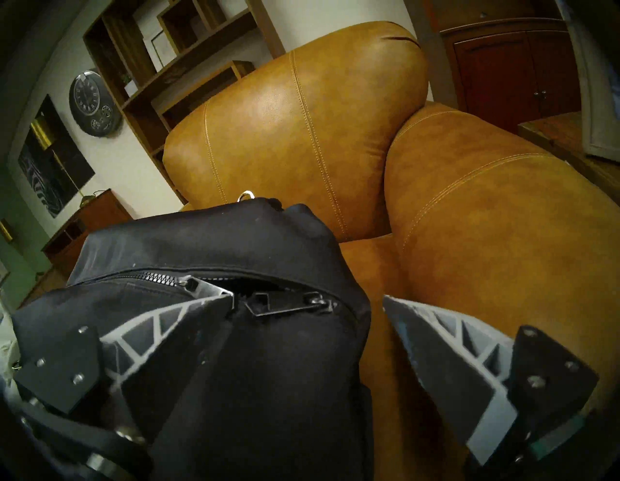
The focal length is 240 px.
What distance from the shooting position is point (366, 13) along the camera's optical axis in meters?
1.119

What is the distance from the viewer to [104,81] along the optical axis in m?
1.232

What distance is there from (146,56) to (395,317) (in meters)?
2.098

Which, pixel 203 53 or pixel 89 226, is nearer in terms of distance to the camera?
pixel 203 53

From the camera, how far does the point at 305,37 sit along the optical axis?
1.250m

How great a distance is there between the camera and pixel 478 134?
1.041ft

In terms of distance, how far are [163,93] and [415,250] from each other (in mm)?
2026

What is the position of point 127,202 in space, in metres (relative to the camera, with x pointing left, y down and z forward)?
(1.838, -0.339, 2.224)

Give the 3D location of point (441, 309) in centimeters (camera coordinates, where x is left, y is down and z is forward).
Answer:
(-5.1, 2.8, 8.4)

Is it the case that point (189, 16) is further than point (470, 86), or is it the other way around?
point (189, 16)

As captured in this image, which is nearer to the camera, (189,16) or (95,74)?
(189,16)

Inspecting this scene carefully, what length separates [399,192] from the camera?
15.11 inches

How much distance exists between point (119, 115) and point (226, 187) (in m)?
1.847

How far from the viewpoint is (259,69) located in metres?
0.588

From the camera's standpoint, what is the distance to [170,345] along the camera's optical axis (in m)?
0.073

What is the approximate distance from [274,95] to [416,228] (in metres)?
0.459

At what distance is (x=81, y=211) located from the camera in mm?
1809

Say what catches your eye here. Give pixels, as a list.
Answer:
- zipper [157,279]
